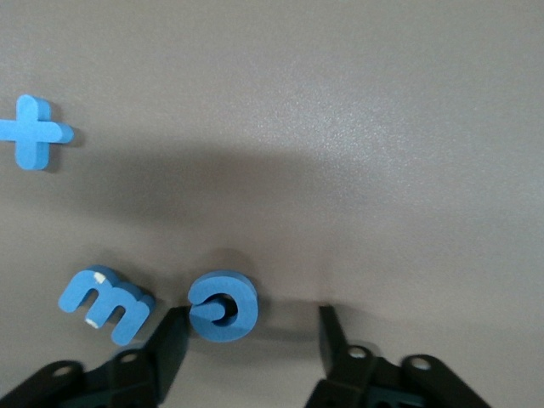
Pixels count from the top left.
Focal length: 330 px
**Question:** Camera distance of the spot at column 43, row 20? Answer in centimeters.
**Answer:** 13.2

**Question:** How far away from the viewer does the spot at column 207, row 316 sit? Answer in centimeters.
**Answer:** 14.5

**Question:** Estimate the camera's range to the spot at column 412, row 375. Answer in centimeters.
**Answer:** 10.0

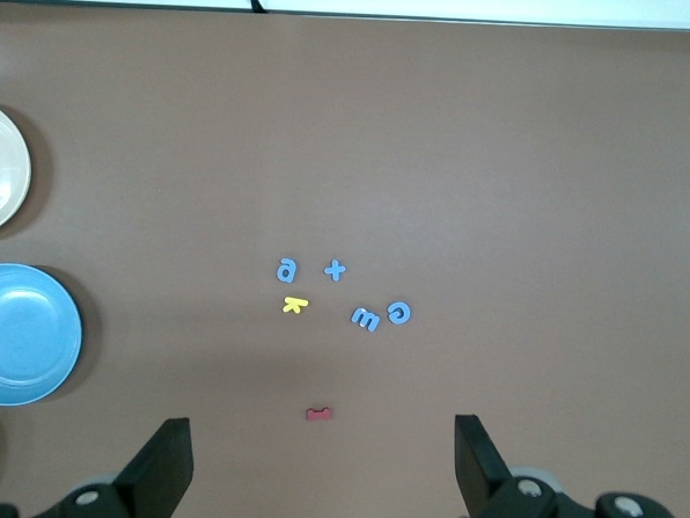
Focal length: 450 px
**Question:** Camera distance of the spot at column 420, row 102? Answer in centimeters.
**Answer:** 64.5

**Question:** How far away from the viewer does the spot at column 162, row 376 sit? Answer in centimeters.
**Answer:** 64.7

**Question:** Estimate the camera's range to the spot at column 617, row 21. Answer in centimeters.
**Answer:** 63.8

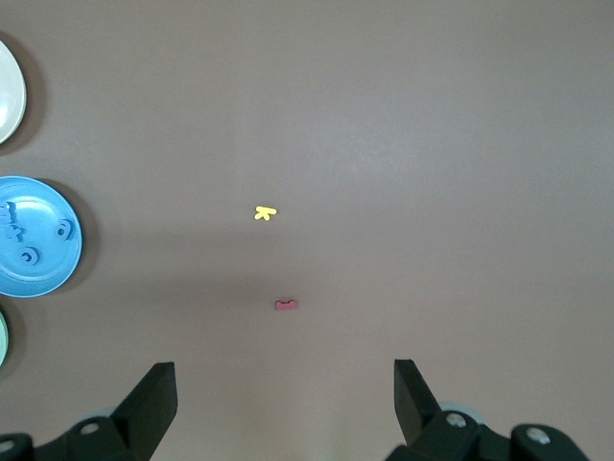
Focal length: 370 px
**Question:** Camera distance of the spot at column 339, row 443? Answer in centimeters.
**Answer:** 67.8

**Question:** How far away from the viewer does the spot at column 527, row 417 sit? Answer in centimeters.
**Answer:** 67.9

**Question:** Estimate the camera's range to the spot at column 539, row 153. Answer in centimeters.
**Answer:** 61.5

